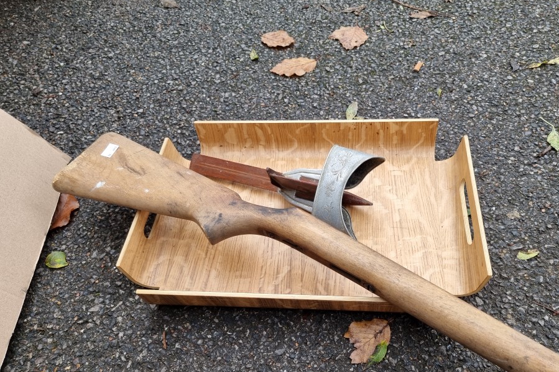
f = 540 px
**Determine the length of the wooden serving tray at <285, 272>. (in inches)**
18 inches

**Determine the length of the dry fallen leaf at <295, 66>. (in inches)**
3 inches

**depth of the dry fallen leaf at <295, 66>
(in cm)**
94 centimetres

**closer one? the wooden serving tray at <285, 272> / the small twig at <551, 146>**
the wooden serving tray

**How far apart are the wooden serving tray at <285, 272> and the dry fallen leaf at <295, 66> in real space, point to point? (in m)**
0.45 metres

